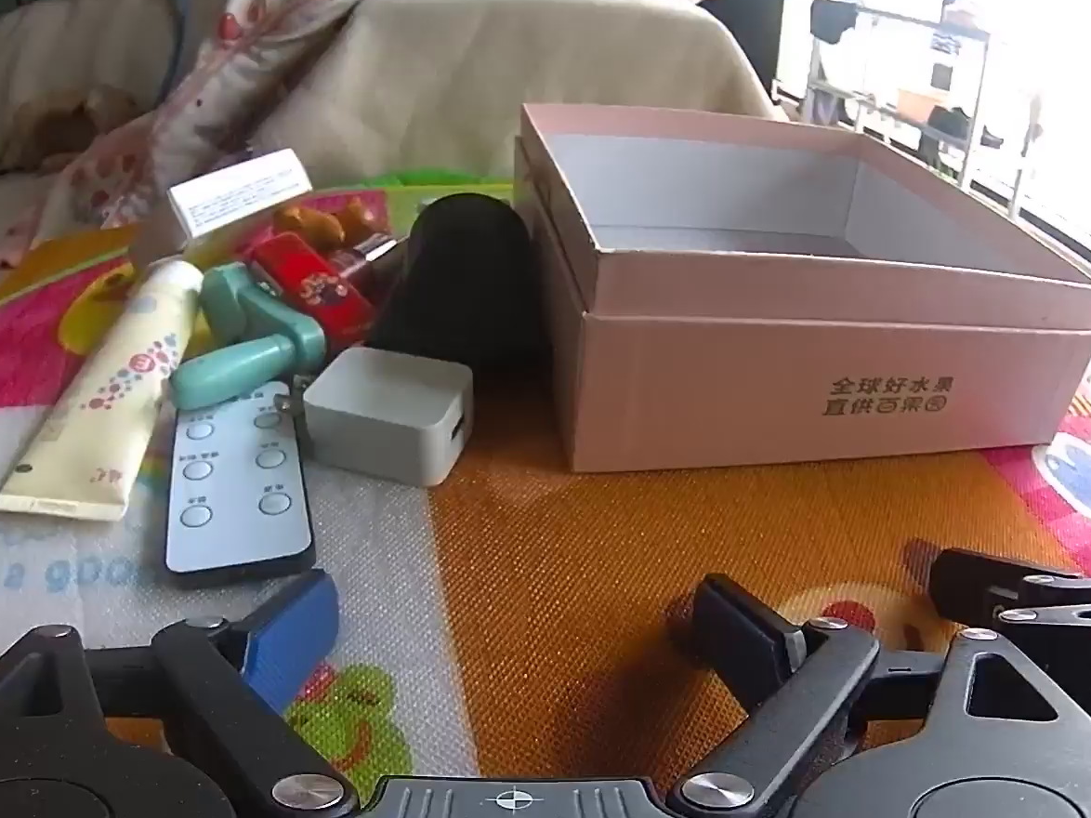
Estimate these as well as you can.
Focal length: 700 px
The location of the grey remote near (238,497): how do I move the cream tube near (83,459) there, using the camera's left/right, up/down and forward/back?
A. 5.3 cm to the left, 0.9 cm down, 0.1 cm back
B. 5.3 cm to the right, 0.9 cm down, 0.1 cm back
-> B. 5.3 cm to the right, 0.9 cm down, 0.1 cm back
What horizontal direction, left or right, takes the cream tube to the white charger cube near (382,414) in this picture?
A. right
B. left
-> A. right
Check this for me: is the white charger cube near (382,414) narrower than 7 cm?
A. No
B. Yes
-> B. Yes
